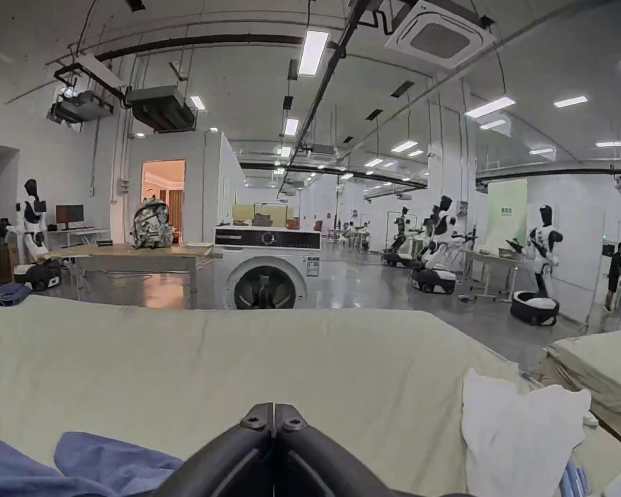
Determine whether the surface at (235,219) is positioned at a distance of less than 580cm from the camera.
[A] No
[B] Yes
[A] No
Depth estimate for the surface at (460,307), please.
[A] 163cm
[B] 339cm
[B] 339cm
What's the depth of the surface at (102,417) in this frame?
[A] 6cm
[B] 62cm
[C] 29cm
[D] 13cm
[C] 29cm
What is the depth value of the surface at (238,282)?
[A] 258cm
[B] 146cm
[B] 146cm
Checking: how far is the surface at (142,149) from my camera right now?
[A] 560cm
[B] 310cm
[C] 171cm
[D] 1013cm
[A] 560cm
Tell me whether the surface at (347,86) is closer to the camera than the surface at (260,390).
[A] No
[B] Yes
[A] No
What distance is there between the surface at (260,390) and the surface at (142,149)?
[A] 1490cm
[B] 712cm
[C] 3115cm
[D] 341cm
[B] 712cm
